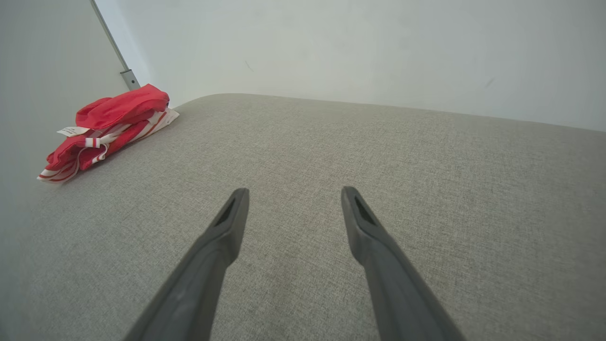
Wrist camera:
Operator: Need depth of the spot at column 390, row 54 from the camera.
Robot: About 0.453 m
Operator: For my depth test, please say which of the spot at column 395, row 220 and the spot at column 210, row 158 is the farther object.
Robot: The spot at column 210, row 158
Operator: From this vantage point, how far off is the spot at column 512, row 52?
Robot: About 0.351 m
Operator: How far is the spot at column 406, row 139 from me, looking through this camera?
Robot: About 0.247 m
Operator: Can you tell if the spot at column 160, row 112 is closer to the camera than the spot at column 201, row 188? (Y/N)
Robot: N
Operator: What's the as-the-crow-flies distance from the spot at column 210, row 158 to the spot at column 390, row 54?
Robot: About 0.403 m
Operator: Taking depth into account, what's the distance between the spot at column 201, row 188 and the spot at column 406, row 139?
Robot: About 0.222 m
